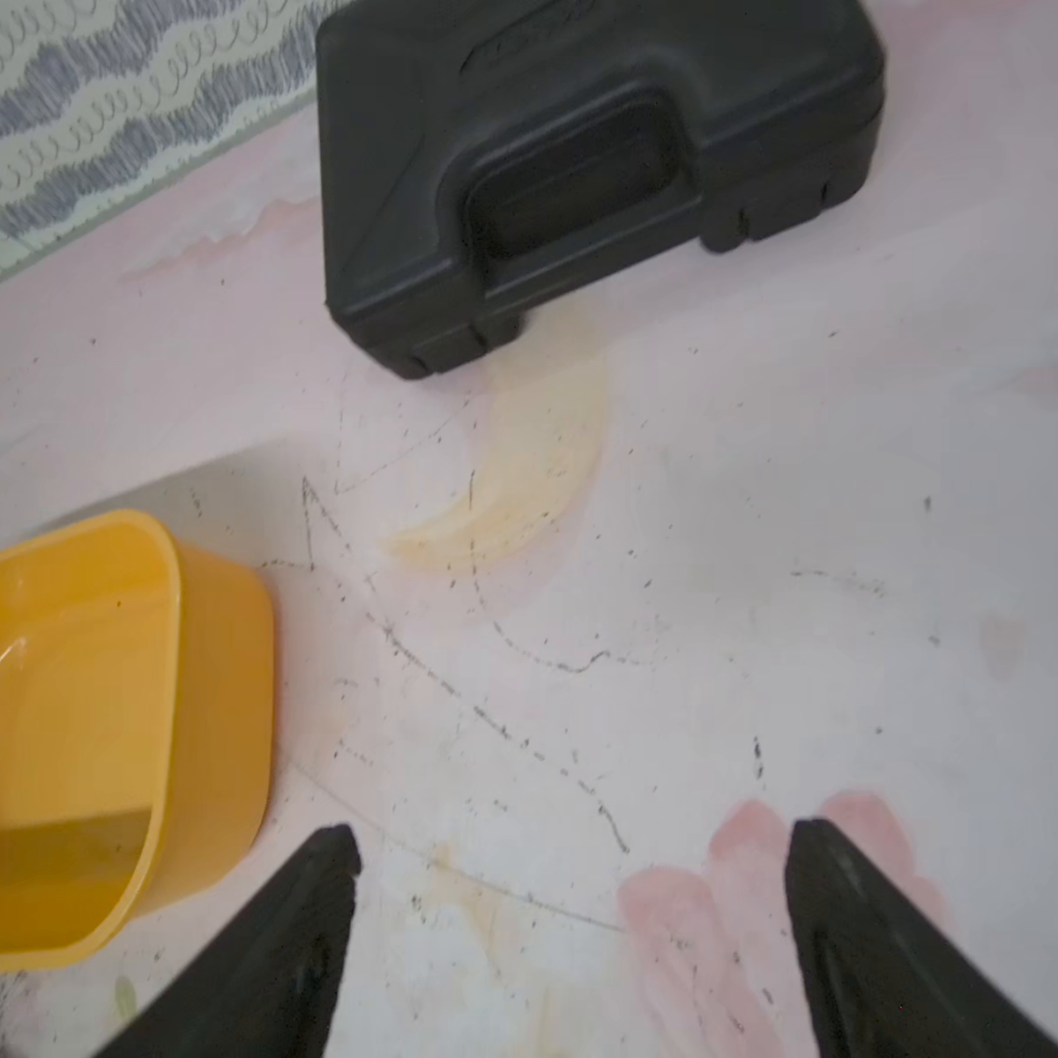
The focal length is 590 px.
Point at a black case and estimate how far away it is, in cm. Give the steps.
Location: (541, 137)
Edge pixels: (323, 189), (857, 189)
Size in pixels = 857 - 323 = 534 px
Actual size: about 23.6 cm
Distance from the camera = focal length * actual size / size in pixels = 590 * 23.6 / 534 = 26.1 cm
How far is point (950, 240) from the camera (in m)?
0.235
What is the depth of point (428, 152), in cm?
25.9
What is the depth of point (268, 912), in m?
0.074
